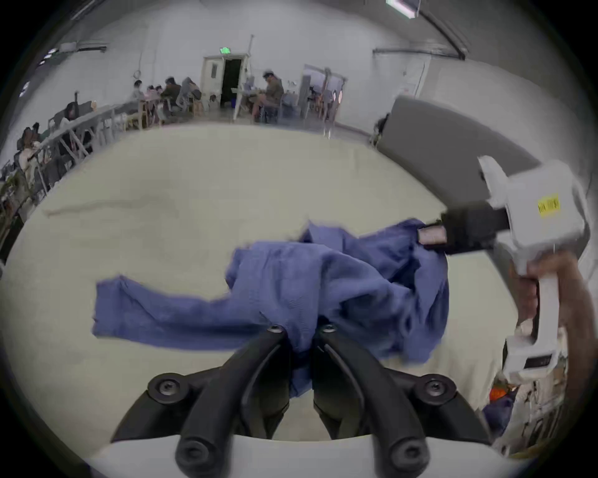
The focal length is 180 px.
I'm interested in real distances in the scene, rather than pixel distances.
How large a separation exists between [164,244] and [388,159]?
133.5 cm

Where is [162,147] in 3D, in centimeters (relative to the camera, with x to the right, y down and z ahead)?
(-54.8, -36.7, 50.6)

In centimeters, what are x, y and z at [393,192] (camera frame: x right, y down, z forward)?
(35.0, -17.7, 58.9)

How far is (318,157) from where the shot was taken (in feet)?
2.152

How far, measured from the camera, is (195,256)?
0.232 m

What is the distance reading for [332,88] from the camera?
16.753 feet

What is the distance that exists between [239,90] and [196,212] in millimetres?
4186

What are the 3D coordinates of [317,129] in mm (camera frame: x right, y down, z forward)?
(535, -3229, 4539)

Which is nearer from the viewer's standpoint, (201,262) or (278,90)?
(201,262)

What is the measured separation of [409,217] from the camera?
476 mm

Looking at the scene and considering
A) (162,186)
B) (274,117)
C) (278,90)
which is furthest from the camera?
(274,117)

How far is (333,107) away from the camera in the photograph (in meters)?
5.701

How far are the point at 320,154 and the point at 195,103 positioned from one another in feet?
16.354

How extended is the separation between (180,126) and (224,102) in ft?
20.111

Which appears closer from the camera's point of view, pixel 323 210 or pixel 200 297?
pixel 200 297

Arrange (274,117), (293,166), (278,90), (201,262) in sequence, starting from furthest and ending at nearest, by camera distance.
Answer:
(274,117)
(278,90)
(293,166)
(201,262)

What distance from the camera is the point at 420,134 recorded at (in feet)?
2.616

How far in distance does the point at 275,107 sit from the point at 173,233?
4.080 m

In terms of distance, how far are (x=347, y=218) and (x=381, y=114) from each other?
27.950ft

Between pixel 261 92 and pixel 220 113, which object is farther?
pixel 220 113

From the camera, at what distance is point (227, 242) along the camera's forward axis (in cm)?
26.5

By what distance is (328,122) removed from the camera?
614.9 cm

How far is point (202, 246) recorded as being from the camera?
0.247m
